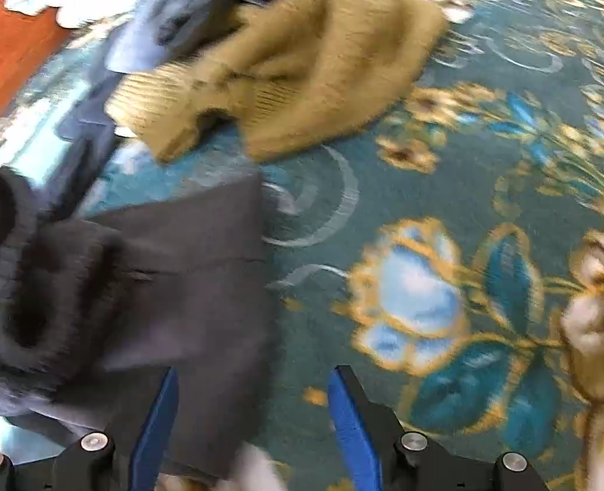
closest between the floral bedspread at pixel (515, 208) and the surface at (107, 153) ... the floral bedspread at pixel (515, 208)
